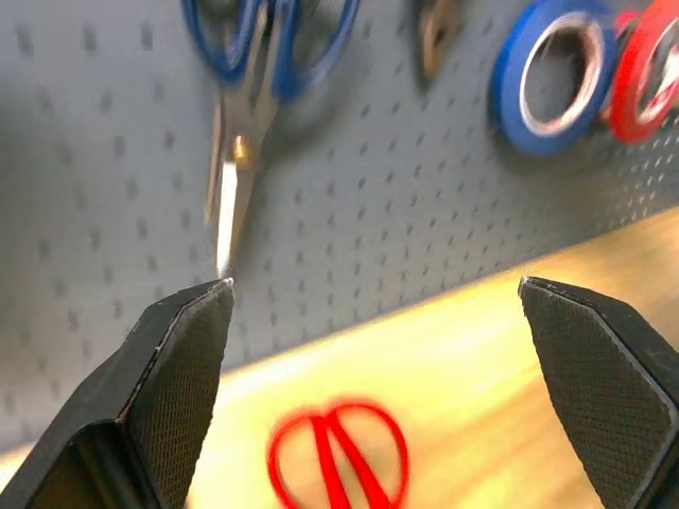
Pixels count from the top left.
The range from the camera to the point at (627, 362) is 7 cm.
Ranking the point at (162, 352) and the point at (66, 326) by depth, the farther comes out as the point at (66, 326).
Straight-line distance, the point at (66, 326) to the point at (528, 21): 34 cm.
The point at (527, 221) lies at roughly 40 cm from the camera.
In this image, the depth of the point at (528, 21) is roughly 26 cm.
